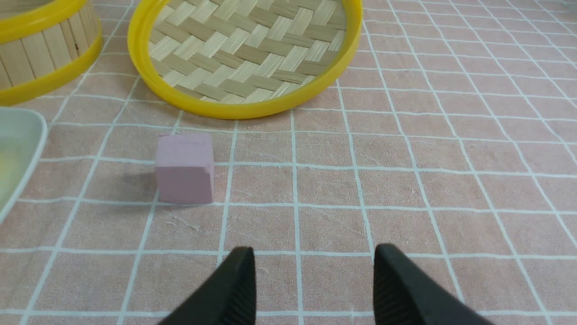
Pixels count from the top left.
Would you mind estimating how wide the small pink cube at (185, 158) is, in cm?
Best guess: 3.6 cm.
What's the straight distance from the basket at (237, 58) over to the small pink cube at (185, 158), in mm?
roughly 172 mm
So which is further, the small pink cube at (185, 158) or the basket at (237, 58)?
The basket is the more distant one.
